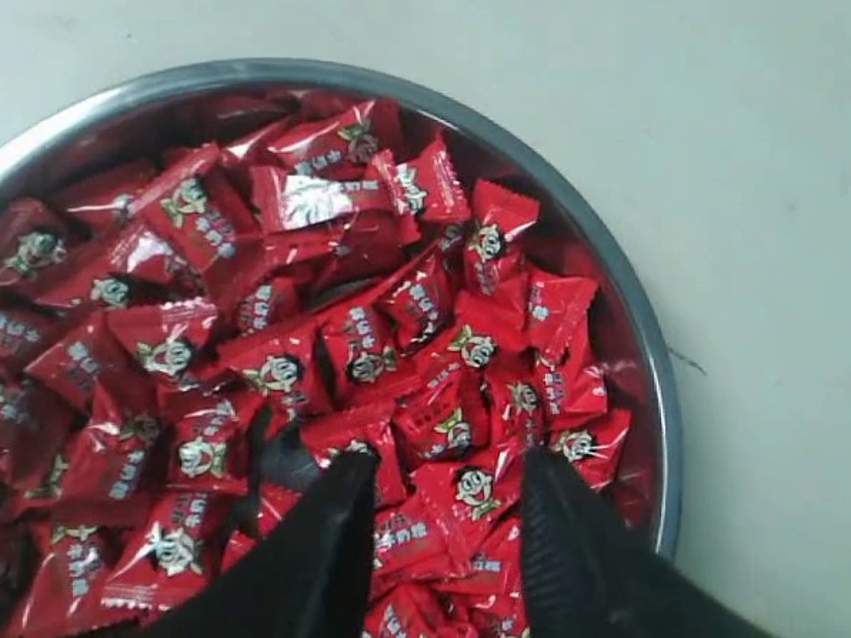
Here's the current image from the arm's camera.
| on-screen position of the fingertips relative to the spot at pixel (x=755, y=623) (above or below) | above |
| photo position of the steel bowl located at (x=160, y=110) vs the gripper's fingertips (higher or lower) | higher |
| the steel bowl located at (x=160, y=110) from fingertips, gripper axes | 3.3in left, 2.2in up, 4.4in forward |
